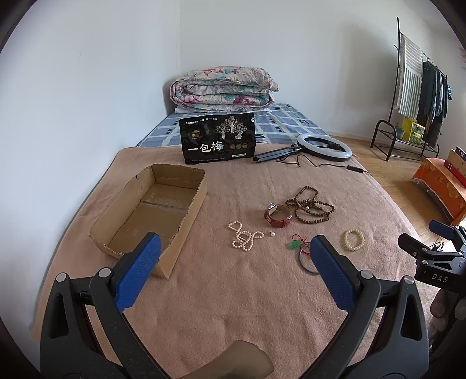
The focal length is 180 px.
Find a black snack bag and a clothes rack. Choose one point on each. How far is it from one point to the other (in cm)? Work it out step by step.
Black snack bag: at (209, 137), depth: about 54.2 cm
Clothes rack: at (384, 132), depth: about 141.6 cm
Difference in the image plane: about 180.8 cm
Depth difference = 141.6 - 54.2 = 87.4 cm
Straight-line distance = sqrt(difference in the image plane^2 + depth difference^2) = sqrt(180.8^2 + 87.4^2) = 200.8 cm
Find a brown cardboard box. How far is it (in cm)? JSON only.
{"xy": [162, 199], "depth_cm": 41.6}
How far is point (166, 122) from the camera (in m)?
1.024
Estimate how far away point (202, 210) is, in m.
0.401
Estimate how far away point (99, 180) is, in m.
0.485
